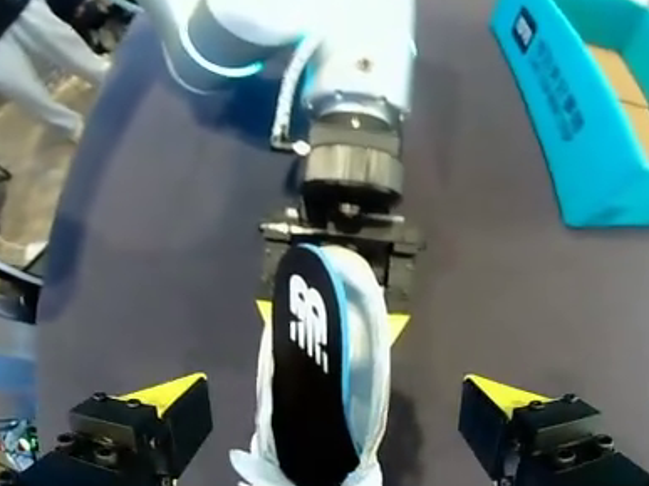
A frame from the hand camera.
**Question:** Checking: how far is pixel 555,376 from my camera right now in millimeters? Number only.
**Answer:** 280

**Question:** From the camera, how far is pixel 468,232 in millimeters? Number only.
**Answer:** 337

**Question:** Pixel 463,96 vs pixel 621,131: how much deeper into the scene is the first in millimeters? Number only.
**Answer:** 179

